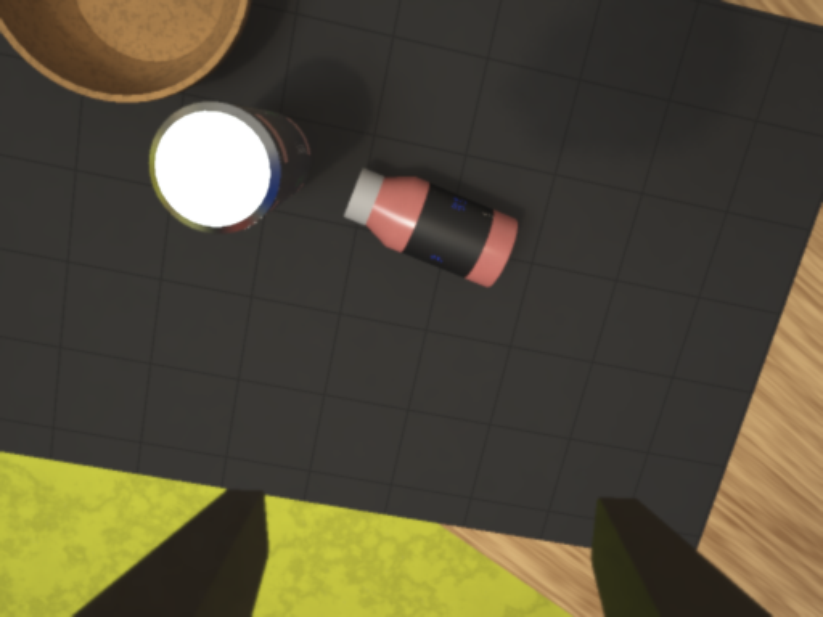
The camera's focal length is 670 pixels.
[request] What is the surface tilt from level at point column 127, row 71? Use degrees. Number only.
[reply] 56
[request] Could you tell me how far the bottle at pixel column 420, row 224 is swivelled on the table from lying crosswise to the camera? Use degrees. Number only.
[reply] 23
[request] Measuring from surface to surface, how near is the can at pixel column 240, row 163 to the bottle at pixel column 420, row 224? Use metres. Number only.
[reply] 0.028
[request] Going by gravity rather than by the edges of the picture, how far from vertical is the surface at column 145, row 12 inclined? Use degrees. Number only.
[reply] 90
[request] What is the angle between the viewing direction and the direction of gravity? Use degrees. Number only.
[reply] 15
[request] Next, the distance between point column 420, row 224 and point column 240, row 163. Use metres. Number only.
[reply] 0.125
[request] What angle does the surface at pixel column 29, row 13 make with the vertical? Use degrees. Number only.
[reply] 20
